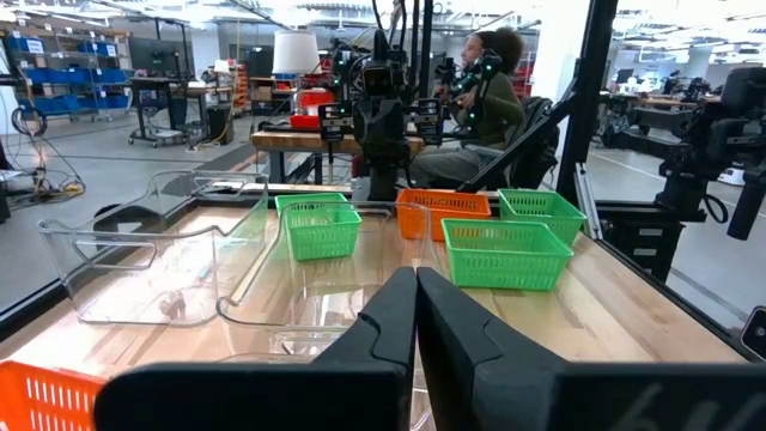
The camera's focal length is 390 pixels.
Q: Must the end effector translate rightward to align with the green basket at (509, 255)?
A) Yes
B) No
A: A) Yes
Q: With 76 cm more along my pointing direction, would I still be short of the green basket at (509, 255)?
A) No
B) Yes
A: A) No
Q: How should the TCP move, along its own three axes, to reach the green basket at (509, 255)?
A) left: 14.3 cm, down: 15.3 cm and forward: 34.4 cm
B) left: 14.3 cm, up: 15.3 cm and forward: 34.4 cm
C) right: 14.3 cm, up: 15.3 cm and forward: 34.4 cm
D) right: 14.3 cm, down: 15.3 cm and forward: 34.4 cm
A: D) right: 14.3 cm, down: 15.3 cm and forward: 34.4 cm
